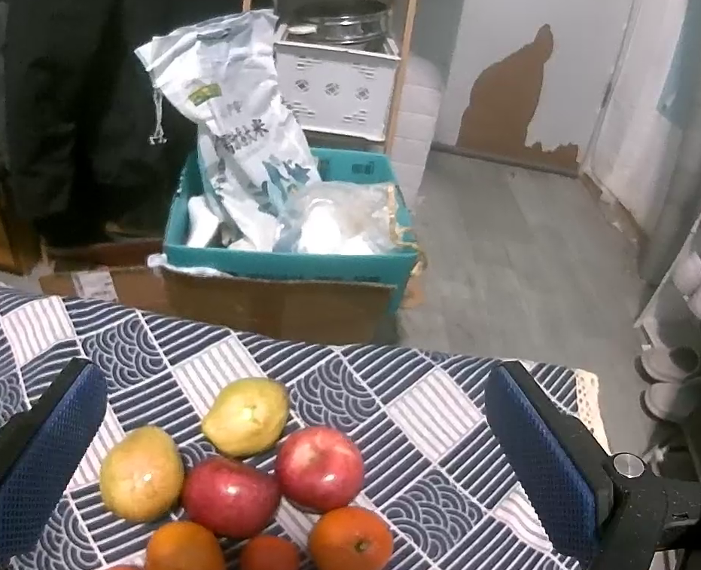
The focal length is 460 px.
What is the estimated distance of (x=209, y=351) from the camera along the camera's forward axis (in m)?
0.436

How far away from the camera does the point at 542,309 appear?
115.3 cm

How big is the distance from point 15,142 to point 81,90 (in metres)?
0.131

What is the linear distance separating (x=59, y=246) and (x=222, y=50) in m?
0.556

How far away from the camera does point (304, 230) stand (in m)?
0.646

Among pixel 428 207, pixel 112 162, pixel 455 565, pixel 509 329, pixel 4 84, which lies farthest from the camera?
pixel 428 207

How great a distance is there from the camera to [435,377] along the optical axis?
45.5cm

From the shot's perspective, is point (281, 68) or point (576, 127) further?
point (576, 127)

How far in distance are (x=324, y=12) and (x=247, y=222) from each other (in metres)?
0.488

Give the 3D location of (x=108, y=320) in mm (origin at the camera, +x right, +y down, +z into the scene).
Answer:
(-247, 41, 431)

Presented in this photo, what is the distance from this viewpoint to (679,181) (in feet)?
3.737

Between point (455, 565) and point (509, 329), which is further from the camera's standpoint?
point (509, 329)

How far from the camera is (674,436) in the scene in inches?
34.67

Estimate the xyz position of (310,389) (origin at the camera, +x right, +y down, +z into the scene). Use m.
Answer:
(-0.037, 0.100, 0.436)

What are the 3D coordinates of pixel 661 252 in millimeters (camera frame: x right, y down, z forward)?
(994, -71, 1236)

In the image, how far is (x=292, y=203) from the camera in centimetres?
64.9

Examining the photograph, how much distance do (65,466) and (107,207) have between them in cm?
87.7

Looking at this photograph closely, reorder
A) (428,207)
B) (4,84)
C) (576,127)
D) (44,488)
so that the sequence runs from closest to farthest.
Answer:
(44,488), (4,84), (428,207), (576,127)

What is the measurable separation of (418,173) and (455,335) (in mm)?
465

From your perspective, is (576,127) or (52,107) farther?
(576,127)

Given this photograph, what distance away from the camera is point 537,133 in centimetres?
165.3

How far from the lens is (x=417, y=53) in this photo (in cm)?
101.9

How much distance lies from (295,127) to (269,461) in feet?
1.728
